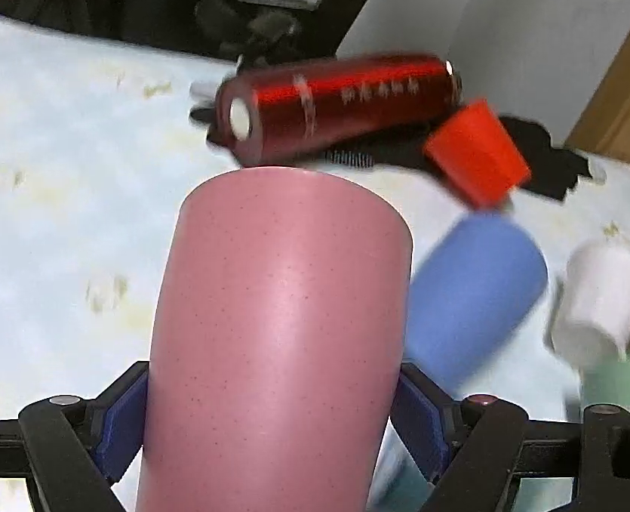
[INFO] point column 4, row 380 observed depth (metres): 0.23
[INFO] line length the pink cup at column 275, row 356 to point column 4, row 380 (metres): 0.19
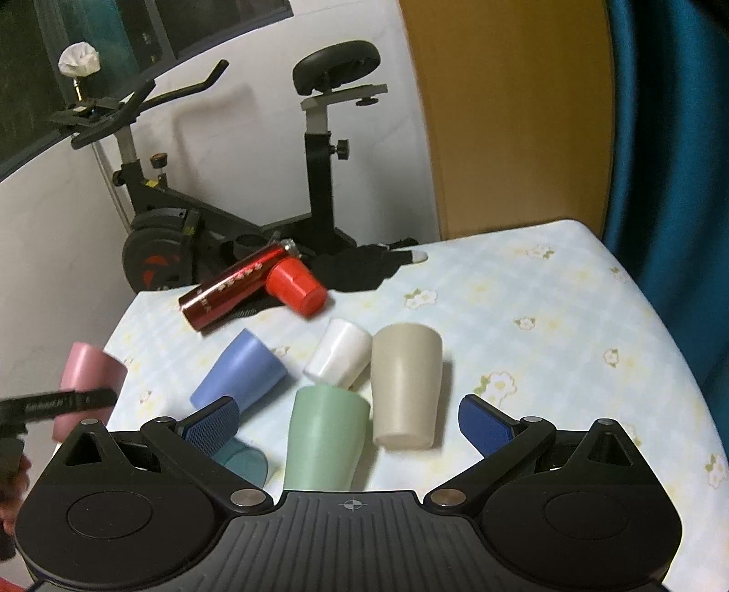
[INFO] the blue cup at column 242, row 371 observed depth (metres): 0.35
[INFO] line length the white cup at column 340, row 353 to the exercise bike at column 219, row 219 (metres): 0.72
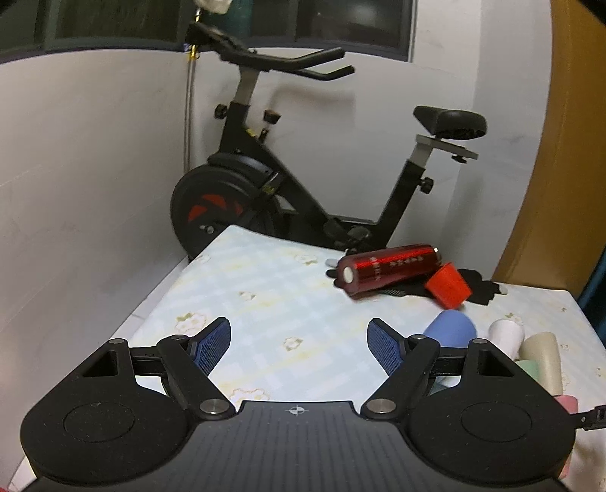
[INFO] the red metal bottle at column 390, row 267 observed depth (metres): 0.42
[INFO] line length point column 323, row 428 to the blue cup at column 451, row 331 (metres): 0.31
